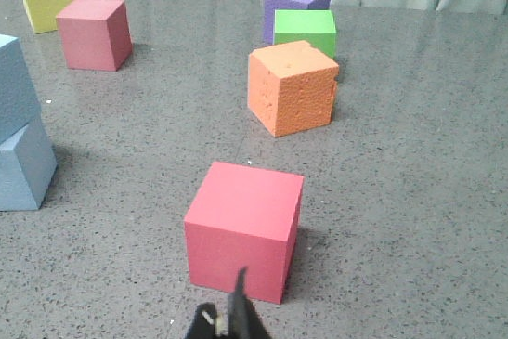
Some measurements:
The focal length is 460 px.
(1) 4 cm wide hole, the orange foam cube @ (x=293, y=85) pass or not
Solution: no
